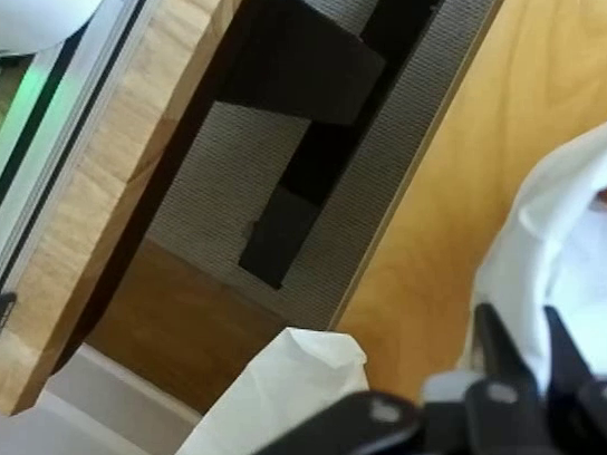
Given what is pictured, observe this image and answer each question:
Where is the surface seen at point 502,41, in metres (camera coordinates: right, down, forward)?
(0.108, -0.100, 0.441)

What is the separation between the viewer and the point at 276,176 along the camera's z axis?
126.2 cm

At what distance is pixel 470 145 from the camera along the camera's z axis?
0.450 metres

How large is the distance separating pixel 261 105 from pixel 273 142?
0.534m

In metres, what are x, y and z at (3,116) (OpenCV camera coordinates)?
(-0.186, -0.068, 0.533)

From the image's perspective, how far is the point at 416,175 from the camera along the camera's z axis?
462 millimetres

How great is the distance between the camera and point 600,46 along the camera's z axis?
0.426m

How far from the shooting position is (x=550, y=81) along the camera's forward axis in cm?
43.5

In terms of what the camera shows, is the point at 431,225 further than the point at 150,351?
No

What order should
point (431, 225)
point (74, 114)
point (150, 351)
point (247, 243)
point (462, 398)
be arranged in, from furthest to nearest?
1. point (150, 351)
2. point (247, 243)
3. point (74, 114)
4. point (431, 225)
5. point (462, 398)

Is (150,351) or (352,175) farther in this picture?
(150,351)

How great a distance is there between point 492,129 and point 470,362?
12.41 inches

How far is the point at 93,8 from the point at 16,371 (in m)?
0.253

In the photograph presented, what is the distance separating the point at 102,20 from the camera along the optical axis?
506 mm

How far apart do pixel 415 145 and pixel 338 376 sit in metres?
0.761

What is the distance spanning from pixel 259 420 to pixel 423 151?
0.188 meters

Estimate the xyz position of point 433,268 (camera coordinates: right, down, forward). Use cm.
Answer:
(7.4, 2.3, 46.1)

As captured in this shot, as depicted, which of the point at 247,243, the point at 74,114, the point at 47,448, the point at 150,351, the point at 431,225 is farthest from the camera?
the point at 150,351

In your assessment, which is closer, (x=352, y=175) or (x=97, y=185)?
(x=97, y=185)

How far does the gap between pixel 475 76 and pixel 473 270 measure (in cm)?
10.7

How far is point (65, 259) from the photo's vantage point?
560 mm

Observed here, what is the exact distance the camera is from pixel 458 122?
451 millimetres

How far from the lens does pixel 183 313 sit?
134.5cm
